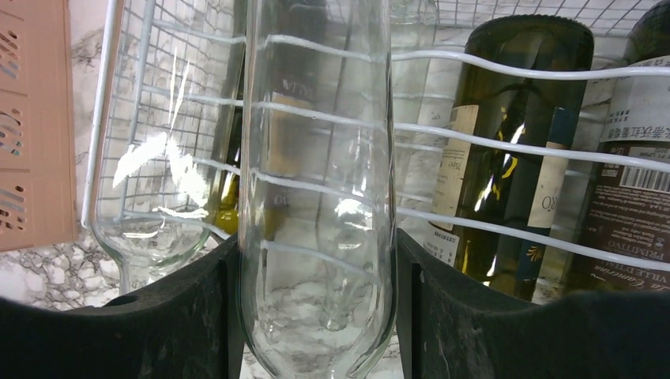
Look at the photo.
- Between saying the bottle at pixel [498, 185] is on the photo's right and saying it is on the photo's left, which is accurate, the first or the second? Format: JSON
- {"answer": "the first"}
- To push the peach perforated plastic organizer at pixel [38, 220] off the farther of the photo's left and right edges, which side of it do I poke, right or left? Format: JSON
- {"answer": "left"}
